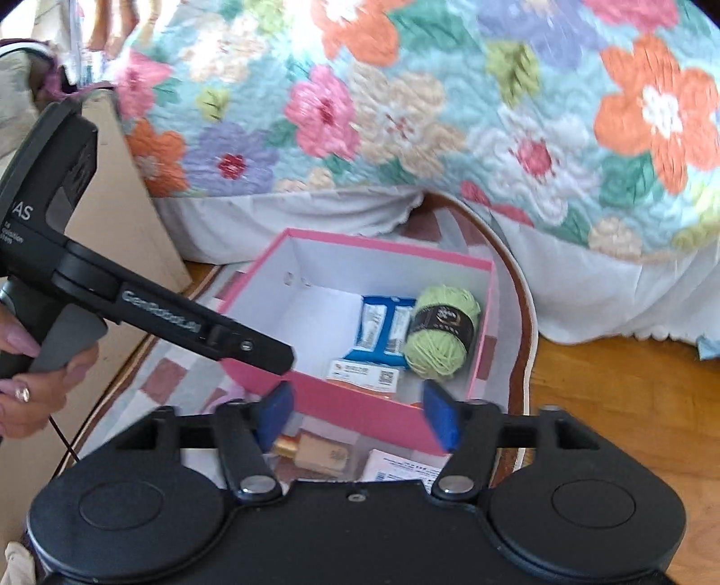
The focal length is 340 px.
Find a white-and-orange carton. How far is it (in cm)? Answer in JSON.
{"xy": [365, 376], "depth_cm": 36.2}
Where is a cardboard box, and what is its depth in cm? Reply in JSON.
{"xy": [113, 216], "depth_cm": 39.1}
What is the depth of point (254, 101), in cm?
42.0
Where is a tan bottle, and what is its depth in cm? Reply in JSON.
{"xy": [322, 455], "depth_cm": 31.0}
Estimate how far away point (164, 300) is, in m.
0.129
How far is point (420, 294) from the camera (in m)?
0.436
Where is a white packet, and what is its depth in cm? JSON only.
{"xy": [401, 468], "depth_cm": 29.7}
